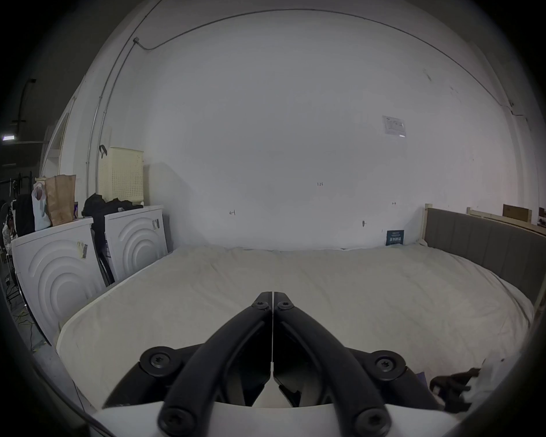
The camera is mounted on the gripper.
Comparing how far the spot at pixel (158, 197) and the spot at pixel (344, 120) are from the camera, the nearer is the spot at pixel (344, 120).
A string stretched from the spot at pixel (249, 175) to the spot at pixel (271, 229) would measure 16.5 in.
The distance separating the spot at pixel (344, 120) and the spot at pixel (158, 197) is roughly 66.7 in.
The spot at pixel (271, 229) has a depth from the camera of 46.8 in.
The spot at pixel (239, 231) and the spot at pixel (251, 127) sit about 31.1 in from each other.
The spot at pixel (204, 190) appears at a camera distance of 47.7 in.
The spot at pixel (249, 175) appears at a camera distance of 45.5 in.
